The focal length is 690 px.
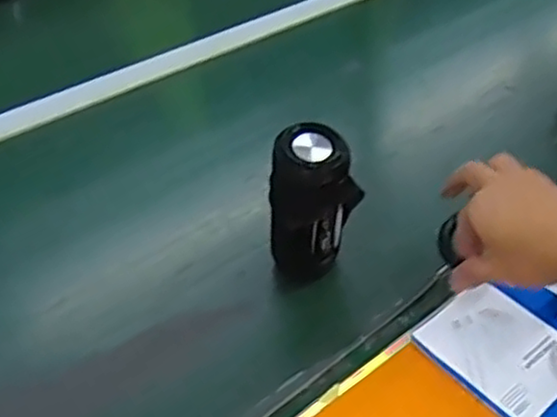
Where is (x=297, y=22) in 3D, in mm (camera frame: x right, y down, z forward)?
(30, -292, 1090)

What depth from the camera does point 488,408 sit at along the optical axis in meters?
0.543

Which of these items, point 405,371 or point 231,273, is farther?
point 231,273

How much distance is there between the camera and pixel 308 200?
585 millimetres

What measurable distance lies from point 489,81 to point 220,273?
662 mm

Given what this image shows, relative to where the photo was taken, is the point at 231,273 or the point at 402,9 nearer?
the point at 231,273

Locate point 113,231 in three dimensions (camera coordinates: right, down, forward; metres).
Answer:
(-0.271, 0.037, 1.146)

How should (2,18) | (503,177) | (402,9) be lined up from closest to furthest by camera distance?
(503,177)
(402,9)
(2,18)

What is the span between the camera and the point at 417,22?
1116mm

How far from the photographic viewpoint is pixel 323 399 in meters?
0.557

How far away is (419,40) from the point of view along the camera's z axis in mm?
1114

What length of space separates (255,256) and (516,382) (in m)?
0.269

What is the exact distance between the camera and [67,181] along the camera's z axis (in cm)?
114.3

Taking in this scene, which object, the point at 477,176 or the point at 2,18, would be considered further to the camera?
the point at 2,18

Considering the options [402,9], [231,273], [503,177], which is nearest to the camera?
[503,177]

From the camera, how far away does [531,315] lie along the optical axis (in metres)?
0.614

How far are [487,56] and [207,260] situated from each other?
0.687 m

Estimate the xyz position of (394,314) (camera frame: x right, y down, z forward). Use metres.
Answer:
(0.104, 0.095, 0.614)

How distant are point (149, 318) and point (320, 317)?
0.184 metres

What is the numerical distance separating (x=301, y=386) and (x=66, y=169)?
0.701 metres

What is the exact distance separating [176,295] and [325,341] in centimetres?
15.8

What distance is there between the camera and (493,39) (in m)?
1.157

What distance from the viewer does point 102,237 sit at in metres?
1.176
